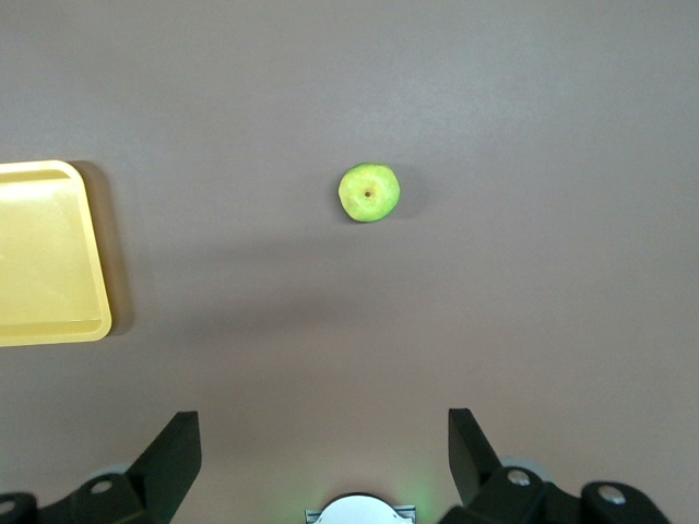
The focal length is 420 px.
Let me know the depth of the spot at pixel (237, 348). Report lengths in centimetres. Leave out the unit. 64.7
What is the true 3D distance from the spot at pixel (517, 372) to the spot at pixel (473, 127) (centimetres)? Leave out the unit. 36.7
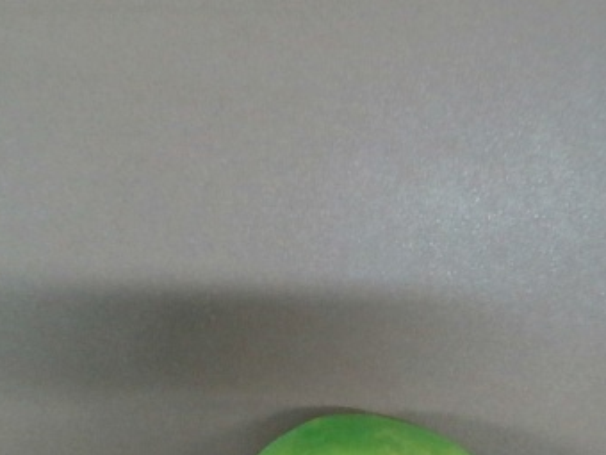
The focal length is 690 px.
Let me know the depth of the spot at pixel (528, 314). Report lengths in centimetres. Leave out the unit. 19.5
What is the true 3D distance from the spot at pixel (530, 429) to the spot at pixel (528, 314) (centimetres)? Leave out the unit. 3.4
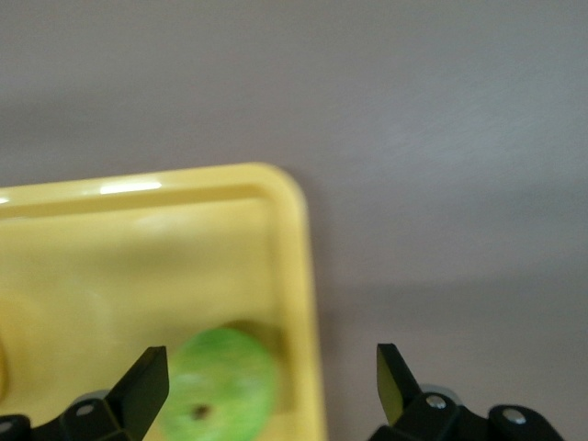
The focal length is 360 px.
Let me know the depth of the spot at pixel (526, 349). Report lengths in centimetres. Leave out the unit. 27.0
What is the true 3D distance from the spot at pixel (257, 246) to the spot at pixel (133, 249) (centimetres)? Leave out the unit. 10.0
